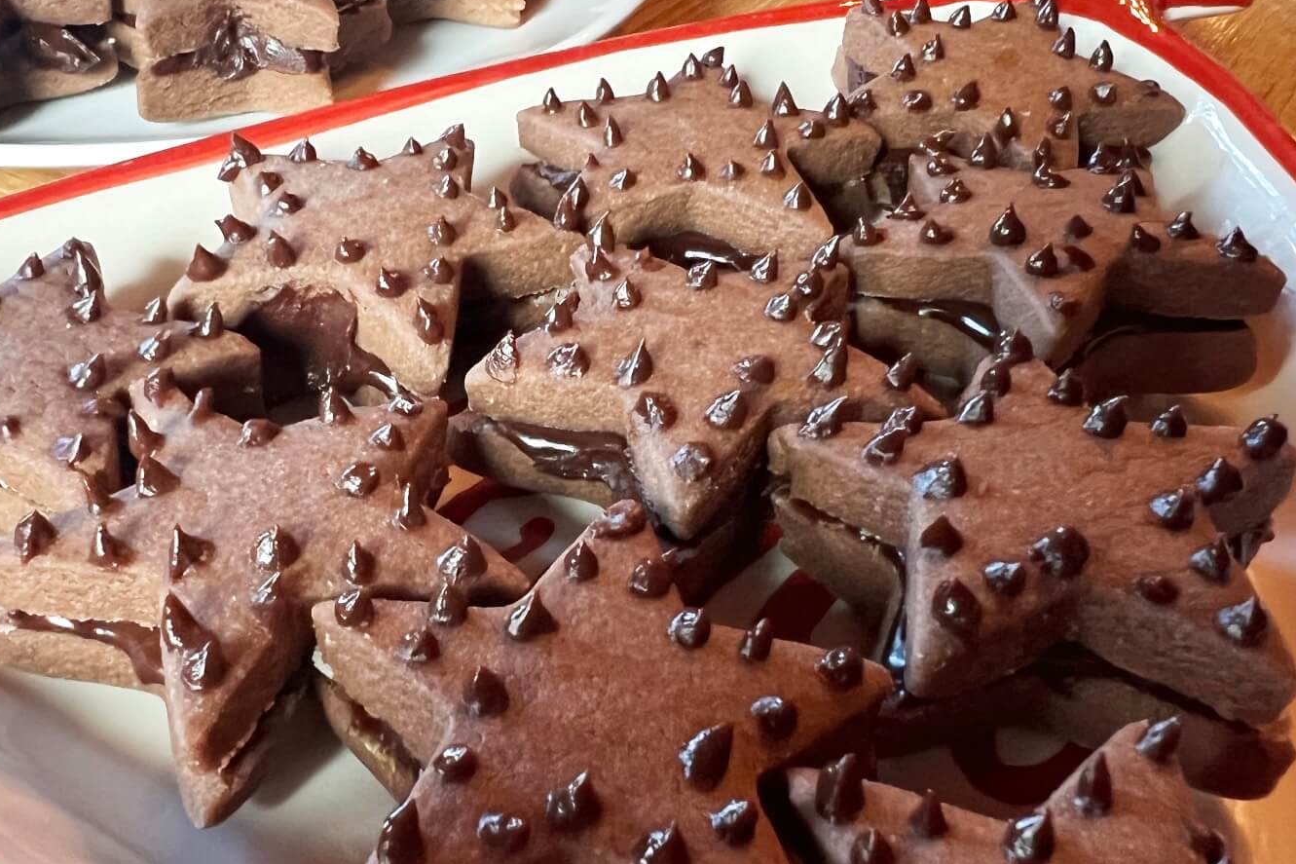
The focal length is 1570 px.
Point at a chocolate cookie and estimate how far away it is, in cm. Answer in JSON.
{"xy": [243, 561], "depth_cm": 19.5}
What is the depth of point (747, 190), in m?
0.248
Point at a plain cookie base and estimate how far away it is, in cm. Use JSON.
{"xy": [1022, 692], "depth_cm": 19.8}
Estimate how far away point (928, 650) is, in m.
0.186
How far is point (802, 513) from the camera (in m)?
0.212
